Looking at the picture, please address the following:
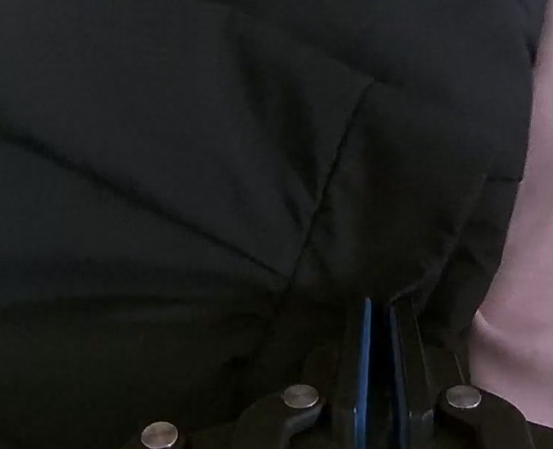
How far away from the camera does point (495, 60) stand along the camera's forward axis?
0.12 metres

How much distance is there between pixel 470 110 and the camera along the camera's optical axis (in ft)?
0.39

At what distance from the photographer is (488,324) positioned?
0.12m

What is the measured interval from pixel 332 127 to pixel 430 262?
4.6cm

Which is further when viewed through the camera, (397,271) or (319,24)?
(319,24)

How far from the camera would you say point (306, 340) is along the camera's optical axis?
11.9cm

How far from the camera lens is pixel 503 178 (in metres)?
0.12

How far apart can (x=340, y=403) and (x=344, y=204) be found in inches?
2.23

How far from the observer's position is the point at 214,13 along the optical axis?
0.462ft

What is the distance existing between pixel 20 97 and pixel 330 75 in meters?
0.11

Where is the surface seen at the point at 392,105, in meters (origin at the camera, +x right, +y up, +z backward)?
(0.031, 0.033, -0.119)

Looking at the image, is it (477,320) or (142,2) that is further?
(142,2)

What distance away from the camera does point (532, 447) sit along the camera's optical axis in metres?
0.06

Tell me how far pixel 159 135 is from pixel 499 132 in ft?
0.33

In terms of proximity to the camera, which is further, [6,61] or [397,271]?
[6,61]

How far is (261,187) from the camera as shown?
12.5 cm

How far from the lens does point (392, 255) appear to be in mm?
115

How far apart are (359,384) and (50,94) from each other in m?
0.13

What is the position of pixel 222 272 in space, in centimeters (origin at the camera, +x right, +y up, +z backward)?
(-1.5, -1.3, -12.3)

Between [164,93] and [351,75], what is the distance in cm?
5.7

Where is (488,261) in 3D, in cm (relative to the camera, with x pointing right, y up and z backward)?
(6.2, -1.2, -12.2)
